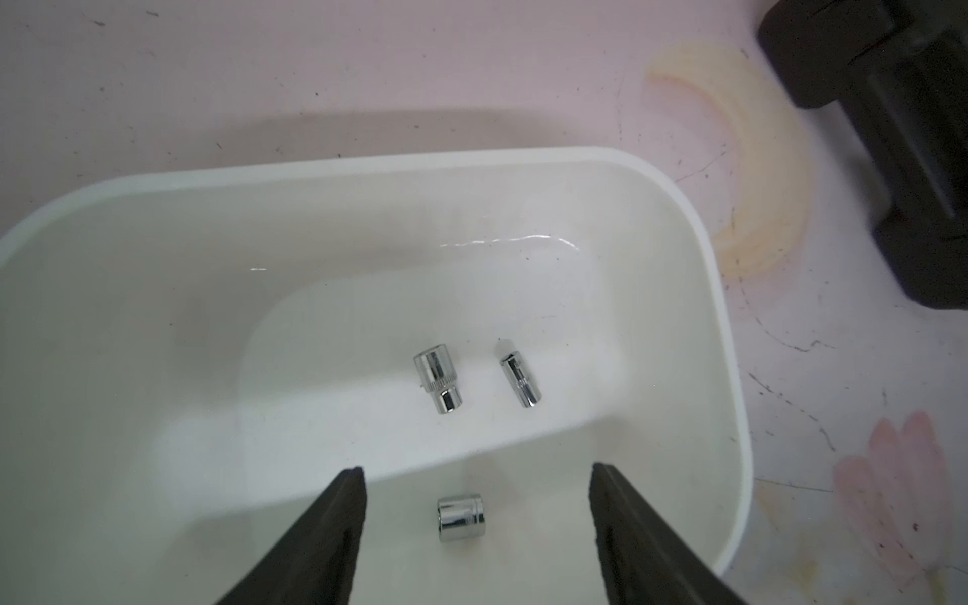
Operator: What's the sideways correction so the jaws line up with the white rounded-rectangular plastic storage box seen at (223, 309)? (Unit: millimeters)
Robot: From here, 112 millimeters left.
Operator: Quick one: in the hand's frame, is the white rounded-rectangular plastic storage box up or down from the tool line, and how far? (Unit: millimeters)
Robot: I'd say 15 millimeters up.
